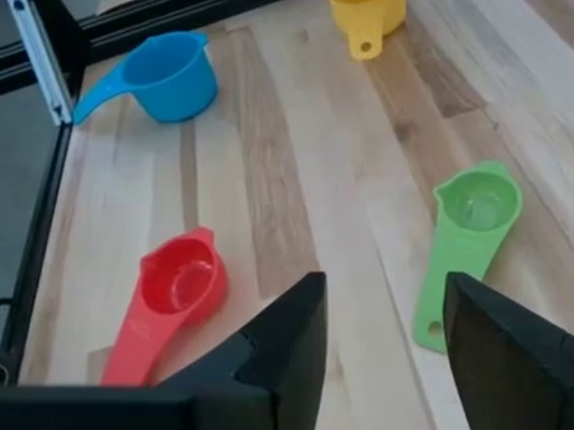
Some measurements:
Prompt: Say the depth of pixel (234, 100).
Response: ~49.0 centimeters

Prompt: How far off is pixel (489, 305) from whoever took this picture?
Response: ~8.2 centimeters

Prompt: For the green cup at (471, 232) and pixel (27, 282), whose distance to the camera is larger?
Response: Pixel (27, 282)

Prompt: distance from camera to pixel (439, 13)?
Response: ~47.9 centimeters

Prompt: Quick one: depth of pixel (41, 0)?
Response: ~56.4 centimeters

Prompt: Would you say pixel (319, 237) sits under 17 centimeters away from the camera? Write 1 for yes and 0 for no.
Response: 0

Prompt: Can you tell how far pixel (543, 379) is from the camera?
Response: ~5.9 centimeters

